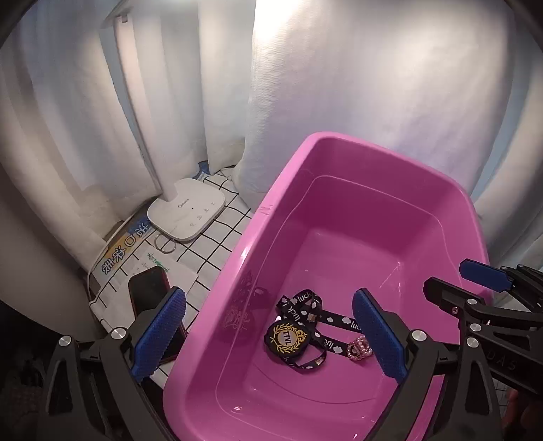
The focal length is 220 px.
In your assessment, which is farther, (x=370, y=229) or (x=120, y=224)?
(x=120, y=224)

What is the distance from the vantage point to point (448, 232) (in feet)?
0.752

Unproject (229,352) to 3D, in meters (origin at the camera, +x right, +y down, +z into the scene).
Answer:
(-0.036, 0.111, 0.157)

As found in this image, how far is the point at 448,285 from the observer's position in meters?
0.104

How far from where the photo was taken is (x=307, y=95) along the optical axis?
240mm

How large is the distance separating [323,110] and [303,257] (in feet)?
0.765

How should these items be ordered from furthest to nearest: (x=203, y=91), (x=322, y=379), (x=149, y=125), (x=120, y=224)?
1. (x=120, y=224)
2. (x=203, y=91)
3. (x=149, y=125)
4. (x=322, y=379)

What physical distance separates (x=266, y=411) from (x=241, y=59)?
51.1 cm

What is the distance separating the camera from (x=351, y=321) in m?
0.284

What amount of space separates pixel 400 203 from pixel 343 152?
116 mm

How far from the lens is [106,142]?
254 millimetres

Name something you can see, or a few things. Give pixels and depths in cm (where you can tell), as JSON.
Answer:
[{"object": "checked cloth", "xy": [213, 247], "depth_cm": 37.0}, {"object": "metal ring", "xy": [164, 244]}, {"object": "dark phone", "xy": [153, 297], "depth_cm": 30.1}, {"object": "pink plastic bin", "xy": [255, 240], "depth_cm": 16.2}]

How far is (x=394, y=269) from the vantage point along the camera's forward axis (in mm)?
340

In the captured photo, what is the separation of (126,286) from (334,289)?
360 millimetres

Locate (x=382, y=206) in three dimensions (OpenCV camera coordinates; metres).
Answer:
(0.169, -0.022, 0.302)

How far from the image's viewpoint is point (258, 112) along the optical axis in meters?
0.240

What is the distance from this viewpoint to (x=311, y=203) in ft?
1.051

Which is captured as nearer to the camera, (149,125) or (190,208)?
(149,125)
